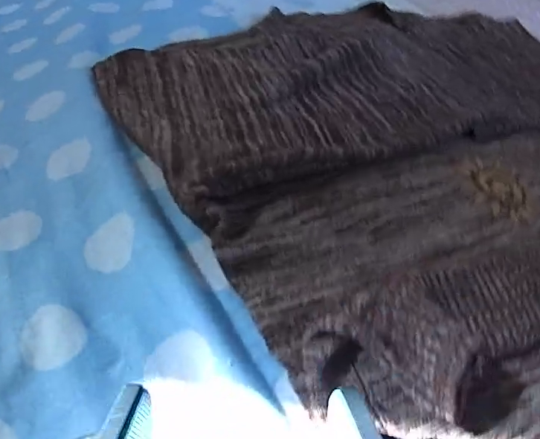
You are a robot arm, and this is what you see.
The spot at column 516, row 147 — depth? about 27.7 cm
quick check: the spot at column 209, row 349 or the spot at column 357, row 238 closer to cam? the spot at column 209, row 349
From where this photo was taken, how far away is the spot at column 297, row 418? about 15.0 cm
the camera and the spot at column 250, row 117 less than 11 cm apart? no
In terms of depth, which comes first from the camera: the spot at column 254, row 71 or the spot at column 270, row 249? the spot at column 270, row 249
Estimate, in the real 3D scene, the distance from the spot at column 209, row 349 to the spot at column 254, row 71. about 18.7 cm
